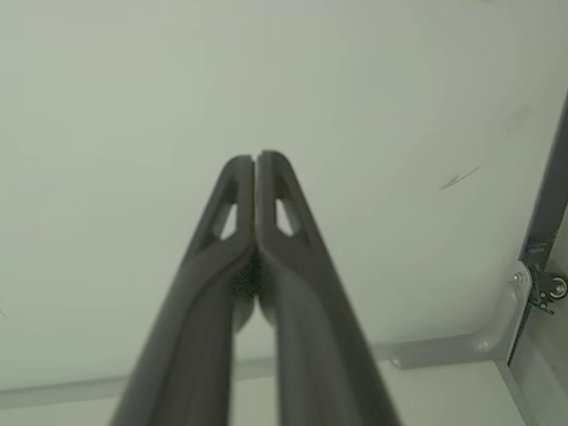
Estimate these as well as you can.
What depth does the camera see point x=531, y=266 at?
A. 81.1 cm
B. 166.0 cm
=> A
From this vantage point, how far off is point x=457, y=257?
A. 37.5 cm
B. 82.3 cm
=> B
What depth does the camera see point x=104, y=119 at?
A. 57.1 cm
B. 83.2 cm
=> A
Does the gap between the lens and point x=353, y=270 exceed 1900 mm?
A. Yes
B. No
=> B
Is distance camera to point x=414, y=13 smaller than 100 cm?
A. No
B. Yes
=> B
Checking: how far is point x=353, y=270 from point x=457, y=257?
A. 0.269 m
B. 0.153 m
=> B
